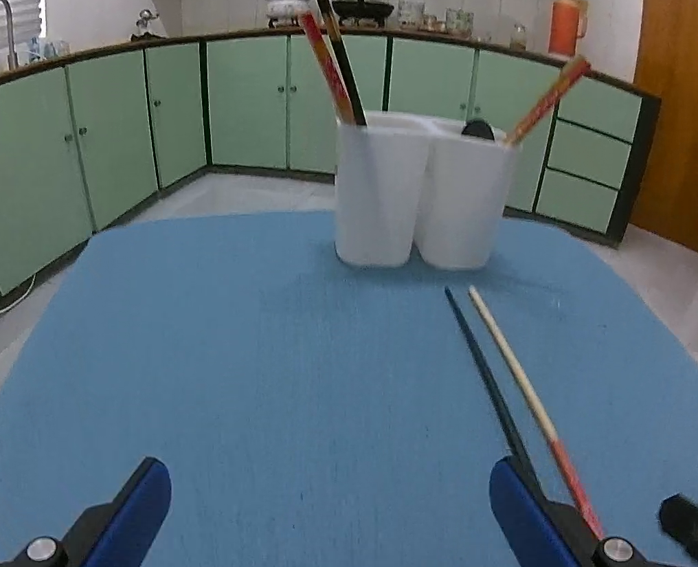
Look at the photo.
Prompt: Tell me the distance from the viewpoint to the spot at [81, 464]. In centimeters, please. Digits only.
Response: 18.2

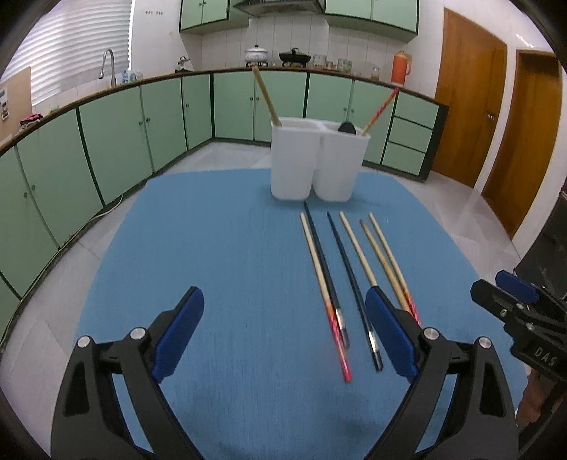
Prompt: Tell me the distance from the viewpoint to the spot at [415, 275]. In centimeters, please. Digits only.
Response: 25.1

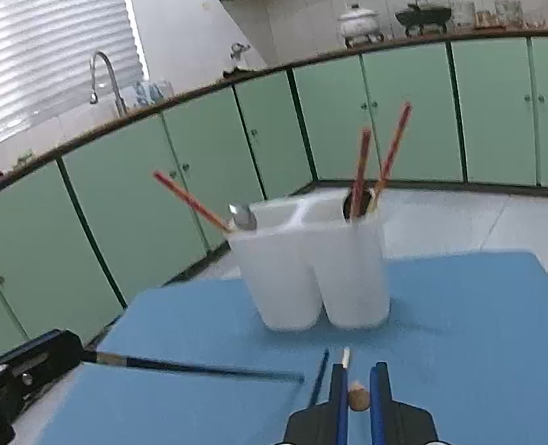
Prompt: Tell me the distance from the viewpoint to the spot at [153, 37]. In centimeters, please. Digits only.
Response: 217.5

